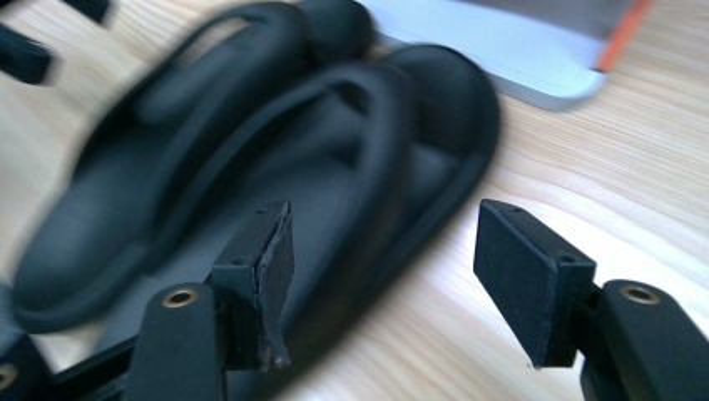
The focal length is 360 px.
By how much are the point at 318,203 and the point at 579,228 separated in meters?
0.138

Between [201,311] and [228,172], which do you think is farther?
[228,172]

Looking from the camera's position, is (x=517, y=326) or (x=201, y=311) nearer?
(x=201, y=311)

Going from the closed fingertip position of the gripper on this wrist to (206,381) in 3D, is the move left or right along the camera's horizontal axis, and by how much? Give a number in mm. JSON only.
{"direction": "left", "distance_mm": 29}

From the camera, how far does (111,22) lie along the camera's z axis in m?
0.342

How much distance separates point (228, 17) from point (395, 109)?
5.70 inches

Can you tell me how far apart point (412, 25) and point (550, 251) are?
246mm

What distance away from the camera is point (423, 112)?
0.707ft

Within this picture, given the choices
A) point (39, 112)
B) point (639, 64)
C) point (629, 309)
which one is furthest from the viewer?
point (39, 112)

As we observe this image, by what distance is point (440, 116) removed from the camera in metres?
0.212

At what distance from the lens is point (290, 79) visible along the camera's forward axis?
0.224 meters

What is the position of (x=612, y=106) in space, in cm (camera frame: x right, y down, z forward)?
(15.9, -5.8, 22.0)

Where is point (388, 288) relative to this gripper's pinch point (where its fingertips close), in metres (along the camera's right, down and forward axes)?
(0.010, 0.037, 0.076)

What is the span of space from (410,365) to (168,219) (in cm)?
14.6

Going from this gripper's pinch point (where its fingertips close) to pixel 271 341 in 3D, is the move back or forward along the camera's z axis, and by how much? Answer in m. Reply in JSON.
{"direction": "back", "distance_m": 0.036}

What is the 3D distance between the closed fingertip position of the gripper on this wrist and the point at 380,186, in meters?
0.064

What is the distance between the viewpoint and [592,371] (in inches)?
2.63

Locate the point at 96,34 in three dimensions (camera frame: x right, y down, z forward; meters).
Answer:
(-0.240, -0.157, 0.337)

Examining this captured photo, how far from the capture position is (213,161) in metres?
0.203

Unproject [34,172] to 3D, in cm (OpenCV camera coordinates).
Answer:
(-23.3, -2.1, 26.4)

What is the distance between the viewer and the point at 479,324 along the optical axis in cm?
17.4

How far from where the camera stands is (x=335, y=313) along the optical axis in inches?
6.92

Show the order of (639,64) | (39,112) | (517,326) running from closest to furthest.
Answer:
(517,326)
(639,64)
(39,112)

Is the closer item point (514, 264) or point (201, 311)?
point (201, 311)

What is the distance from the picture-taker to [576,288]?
0.071m

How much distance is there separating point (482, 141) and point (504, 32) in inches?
4.21

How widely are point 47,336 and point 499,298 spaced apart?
241 mm
